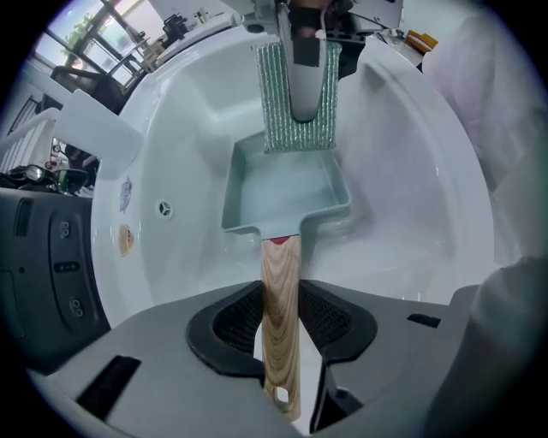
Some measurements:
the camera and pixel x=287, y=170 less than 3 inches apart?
No.
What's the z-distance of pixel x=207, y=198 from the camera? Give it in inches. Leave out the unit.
8.3
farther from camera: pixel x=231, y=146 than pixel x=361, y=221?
Yes.
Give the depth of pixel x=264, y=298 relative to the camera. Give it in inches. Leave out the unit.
3.9
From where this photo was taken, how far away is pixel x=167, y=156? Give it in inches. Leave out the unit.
5.5
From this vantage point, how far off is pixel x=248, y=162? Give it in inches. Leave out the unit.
8.7
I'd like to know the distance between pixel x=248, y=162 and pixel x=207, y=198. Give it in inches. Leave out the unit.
3.8
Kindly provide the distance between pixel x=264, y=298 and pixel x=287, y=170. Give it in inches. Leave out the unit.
7.3
